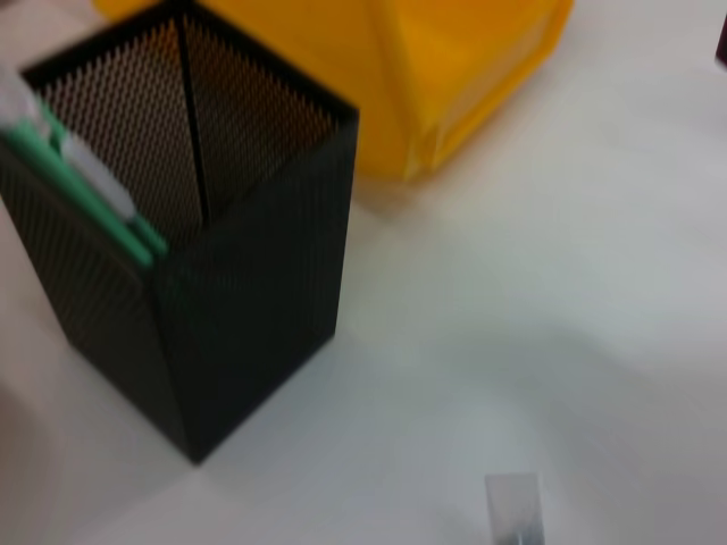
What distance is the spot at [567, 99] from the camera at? Approx. 36 cm
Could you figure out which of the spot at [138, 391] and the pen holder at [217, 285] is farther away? The spot at [138, 391]
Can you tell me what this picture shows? A blurry view of a white surface with a black mesh container holding something green and white, a yellow-orange object behind it, and a small pale strip at the bottom edge.
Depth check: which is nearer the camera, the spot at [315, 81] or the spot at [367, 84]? The spot at [315, 81]
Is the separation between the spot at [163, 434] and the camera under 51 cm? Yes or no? Yes
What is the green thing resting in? It is resting in a black mesh holder.
